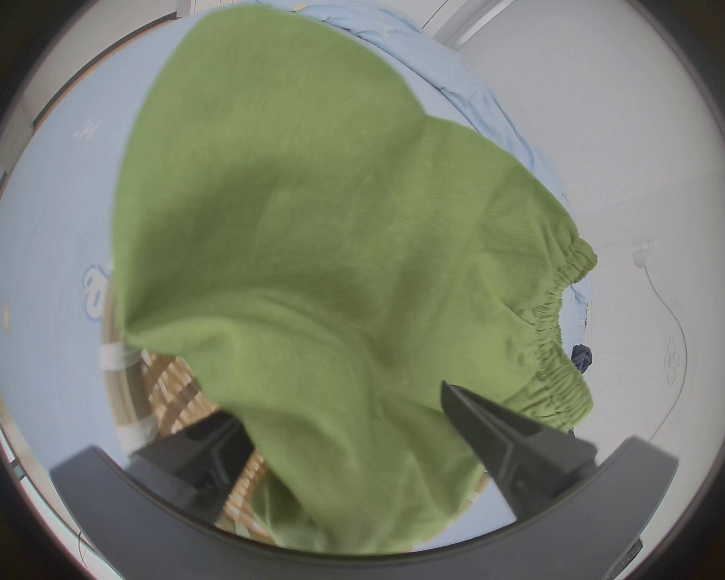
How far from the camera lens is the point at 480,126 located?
1.098 feet
